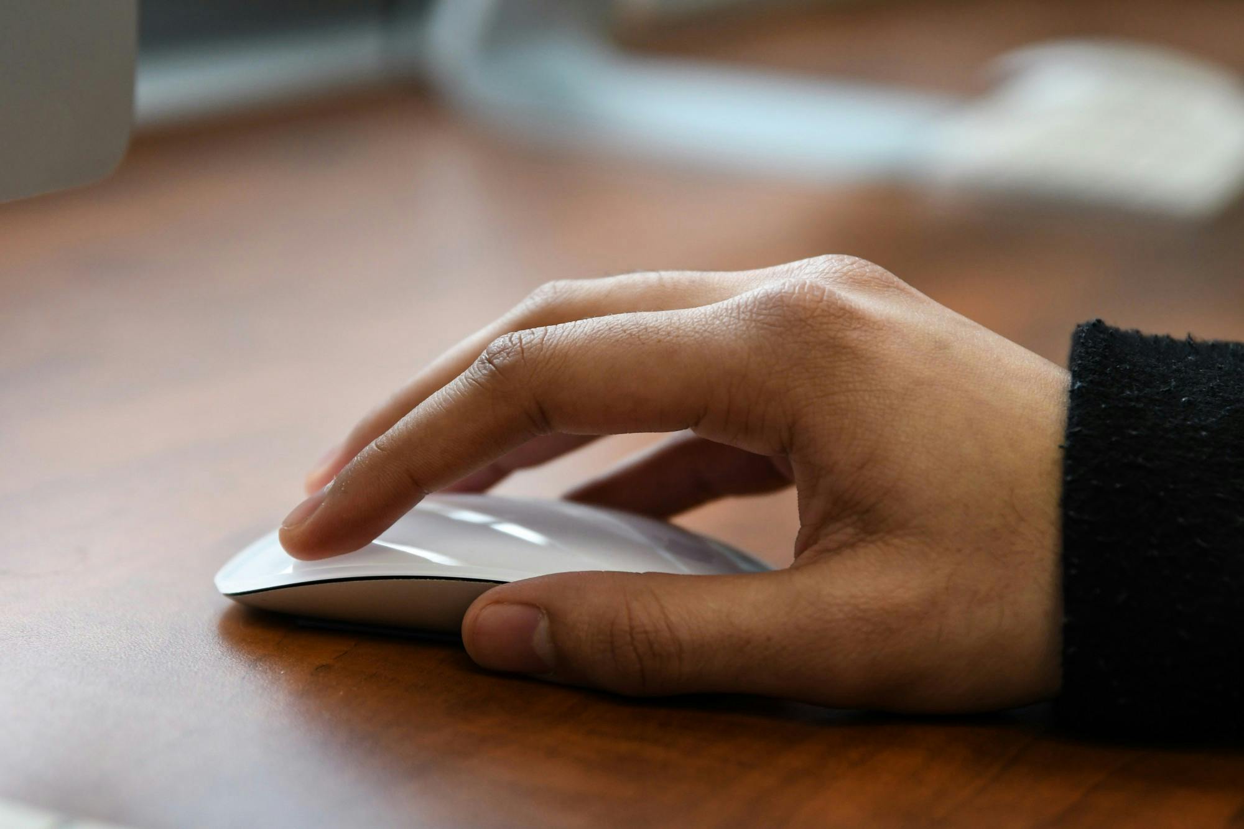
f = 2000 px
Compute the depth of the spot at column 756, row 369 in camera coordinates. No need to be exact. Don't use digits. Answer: Thirty-seven centimetres.
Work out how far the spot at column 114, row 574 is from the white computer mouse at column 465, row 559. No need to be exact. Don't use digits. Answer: Eight centimetres.
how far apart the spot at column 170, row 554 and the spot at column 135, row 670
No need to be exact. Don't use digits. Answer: Six centimetres.
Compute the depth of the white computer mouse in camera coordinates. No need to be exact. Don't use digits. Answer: Thirty-nine centimetres.
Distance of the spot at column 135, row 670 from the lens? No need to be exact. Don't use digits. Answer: Thirty-eight centimetres.
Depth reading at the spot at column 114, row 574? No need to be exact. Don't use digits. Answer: Forty-two centimetres.
